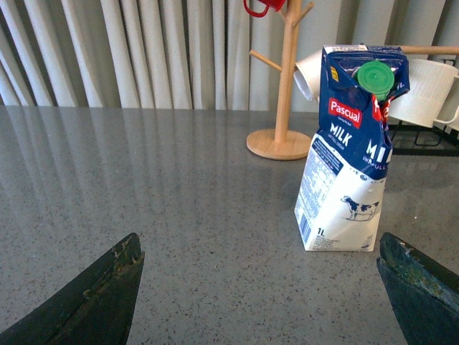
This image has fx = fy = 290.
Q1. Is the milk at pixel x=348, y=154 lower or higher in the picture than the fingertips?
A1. higher

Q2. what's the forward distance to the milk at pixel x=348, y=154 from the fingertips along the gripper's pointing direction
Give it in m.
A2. approximately 0.152 meters

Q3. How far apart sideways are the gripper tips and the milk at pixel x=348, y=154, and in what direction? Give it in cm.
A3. 9.7 centimeters right

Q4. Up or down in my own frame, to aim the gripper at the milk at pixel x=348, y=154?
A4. down

